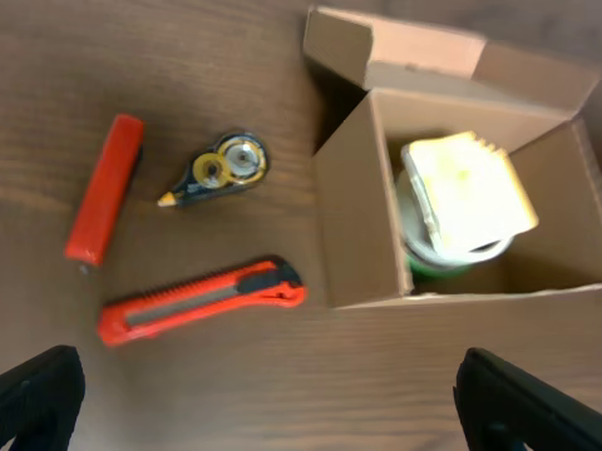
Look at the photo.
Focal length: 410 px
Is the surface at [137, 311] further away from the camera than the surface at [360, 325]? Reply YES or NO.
NO
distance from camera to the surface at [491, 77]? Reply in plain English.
Somewhere near 16.8in.
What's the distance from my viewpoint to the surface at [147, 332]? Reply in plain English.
10.4in from the camera.
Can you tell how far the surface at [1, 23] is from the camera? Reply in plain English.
Its depth is about 11.6in.
